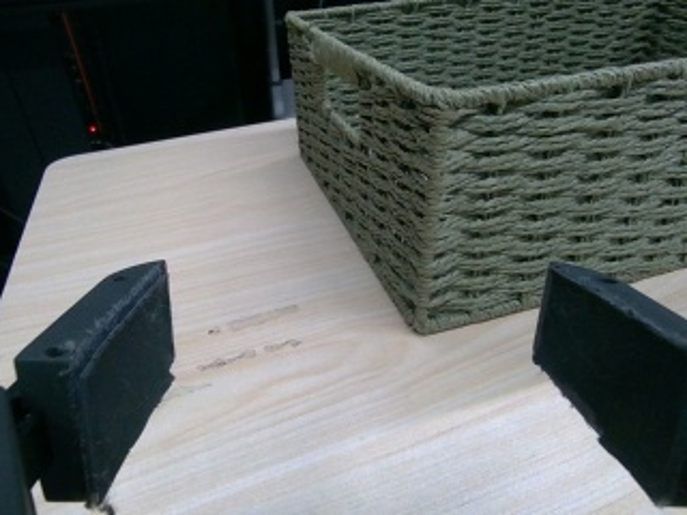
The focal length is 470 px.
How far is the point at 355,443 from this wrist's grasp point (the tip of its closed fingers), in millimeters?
110

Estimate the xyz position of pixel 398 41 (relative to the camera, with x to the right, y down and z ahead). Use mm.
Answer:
(48, -192, 418)

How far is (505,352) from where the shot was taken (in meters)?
0.237

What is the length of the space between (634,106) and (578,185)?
0.040 metres

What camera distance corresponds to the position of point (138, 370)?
0.081 meters

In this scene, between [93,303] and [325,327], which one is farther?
[325,327]

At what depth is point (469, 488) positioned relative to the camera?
183mm

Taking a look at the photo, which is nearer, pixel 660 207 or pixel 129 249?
pixel 660 207

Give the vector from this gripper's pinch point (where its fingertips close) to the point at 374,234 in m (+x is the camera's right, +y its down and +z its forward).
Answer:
(0.015, -0.021, 0.161)

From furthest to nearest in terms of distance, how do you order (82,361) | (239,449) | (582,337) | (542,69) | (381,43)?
(542,69) → (381,43) → (239,449) → (582,337) → (82,361)

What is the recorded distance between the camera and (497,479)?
185 millimetres

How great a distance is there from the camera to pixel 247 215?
348 mm

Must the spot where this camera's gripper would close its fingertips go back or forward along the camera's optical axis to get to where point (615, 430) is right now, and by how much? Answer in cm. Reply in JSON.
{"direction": "back", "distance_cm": 3.0}

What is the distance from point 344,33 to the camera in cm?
39.9

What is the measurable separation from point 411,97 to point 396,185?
0.047m

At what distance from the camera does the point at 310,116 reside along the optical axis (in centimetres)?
37.2

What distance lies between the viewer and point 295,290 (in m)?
0.278

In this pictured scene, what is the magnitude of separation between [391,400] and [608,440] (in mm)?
136

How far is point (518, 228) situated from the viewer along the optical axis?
0.227 meters

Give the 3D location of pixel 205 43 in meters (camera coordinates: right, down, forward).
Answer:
(-0.405, -0.623, 1.330)

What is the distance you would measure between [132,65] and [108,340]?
1.457m

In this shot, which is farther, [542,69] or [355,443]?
[542,69]

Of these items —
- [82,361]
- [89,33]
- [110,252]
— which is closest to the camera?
[82,361]

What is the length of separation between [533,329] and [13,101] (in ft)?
3.928

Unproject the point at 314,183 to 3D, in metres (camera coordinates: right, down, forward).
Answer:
(-0.025, -0.061, 0.387)

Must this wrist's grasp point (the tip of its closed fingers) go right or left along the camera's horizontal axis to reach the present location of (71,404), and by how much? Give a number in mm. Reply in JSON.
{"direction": "left", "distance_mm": 41}

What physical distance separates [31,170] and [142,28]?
0.500 meters
